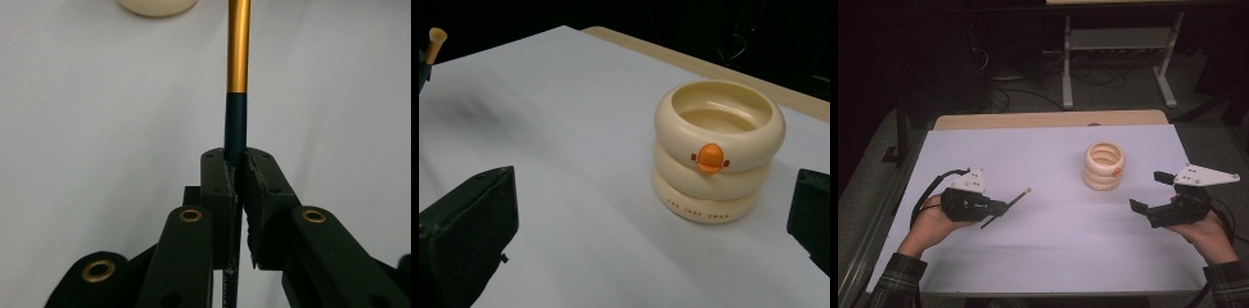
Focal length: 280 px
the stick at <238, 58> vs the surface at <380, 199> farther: the surface at <380, 199>
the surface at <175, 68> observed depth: 27.2 cm
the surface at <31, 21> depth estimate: 30.5 cm
